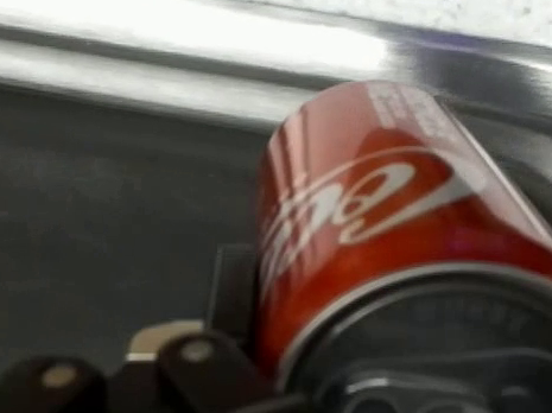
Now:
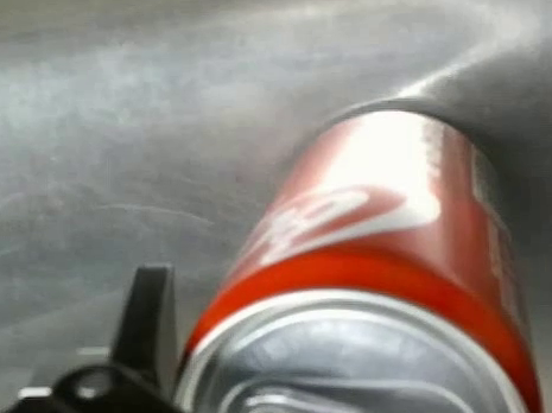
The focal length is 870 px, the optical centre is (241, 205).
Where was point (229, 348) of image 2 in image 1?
moved
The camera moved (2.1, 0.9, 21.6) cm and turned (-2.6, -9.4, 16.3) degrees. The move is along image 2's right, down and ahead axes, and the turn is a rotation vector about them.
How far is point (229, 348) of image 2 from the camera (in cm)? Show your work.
Same point in image 1: it moved, so can't triangulate
Estimated depth ≈ 12.6 cm
